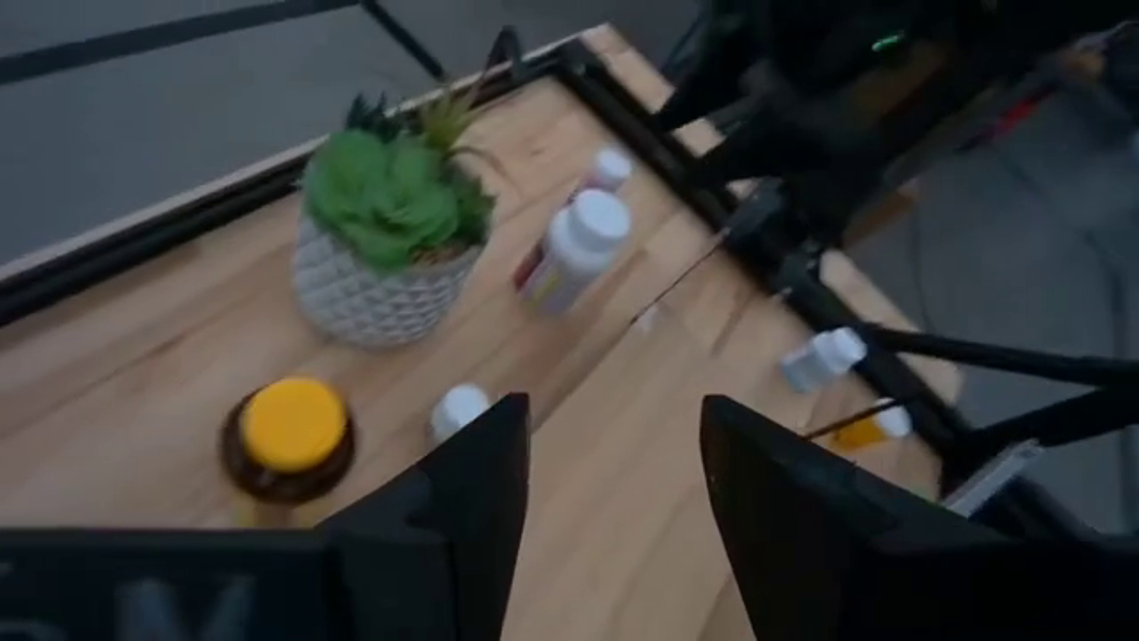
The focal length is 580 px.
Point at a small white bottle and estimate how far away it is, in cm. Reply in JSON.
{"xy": [591, 225], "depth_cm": 46.9}
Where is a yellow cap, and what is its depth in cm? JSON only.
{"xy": [294, 417], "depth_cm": 29.6}
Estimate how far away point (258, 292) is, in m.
0.455
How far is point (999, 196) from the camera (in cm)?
383.0
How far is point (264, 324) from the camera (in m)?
0.445
